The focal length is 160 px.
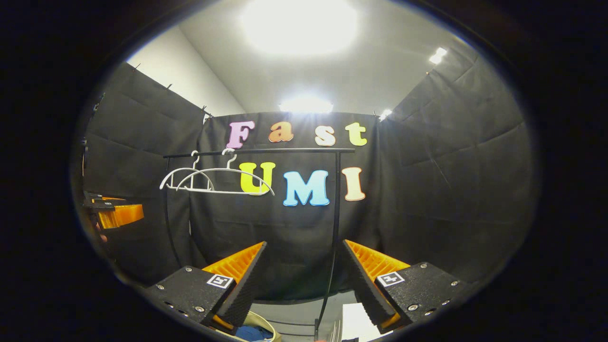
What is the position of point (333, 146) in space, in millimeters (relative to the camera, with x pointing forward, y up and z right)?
(1258, 274, 243)

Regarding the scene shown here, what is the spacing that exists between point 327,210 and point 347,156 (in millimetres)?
518

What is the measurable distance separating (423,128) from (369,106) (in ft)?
8.348

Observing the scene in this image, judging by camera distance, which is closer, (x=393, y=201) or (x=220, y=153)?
(x=220, y=153)

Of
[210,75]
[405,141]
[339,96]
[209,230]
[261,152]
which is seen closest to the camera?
[261,152]

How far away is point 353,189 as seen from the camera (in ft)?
3.632

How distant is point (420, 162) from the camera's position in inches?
26.45

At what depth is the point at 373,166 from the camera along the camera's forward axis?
115.8 cm

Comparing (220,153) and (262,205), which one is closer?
(220,153)

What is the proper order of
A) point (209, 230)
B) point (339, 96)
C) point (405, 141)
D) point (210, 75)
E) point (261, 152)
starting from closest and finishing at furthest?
point (261, 152)
point (405, 141)
point (209, 230)
point (210, 75)
point (339, 96)

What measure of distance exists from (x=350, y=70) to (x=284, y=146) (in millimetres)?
1899

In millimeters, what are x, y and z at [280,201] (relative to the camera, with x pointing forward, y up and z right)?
(1133, -235, -188)

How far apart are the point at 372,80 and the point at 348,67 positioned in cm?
51.6

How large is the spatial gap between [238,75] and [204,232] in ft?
8.626

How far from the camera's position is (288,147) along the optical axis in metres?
1.287

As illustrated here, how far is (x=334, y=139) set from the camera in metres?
1.275

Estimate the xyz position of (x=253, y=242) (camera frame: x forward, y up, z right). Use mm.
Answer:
(1027, -593, -397)

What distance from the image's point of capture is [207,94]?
1.757 m

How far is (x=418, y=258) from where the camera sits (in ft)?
1.700

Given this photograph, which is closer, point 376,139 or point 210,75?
point 376,139

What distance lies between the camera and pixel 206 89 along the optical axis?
66.44 inches

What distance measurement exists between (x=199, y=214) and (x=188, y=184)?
0.327m

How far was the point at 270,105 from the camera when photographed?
283.3 centimetres
